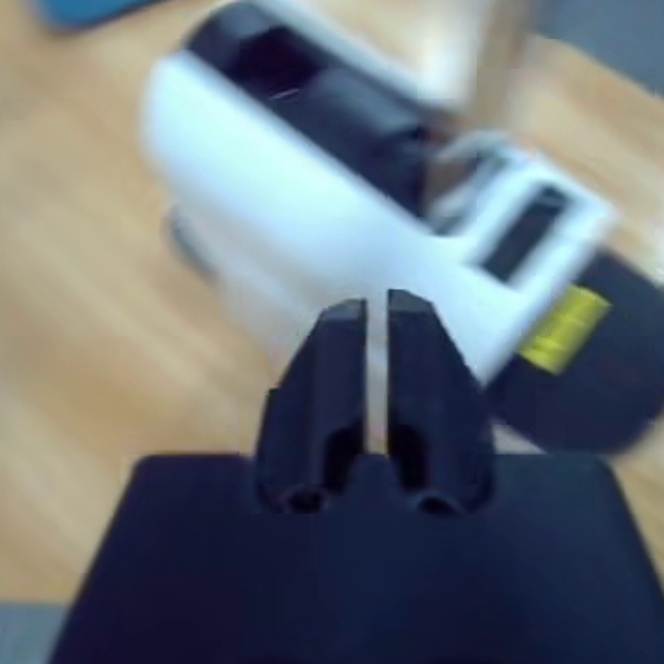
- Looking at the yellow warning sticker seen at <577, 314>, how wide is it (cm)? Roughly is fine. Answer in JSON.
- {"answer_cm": 2}
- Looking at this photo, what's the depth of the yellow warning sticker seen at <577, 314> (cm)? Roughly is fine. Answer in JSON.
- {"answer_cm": 25}
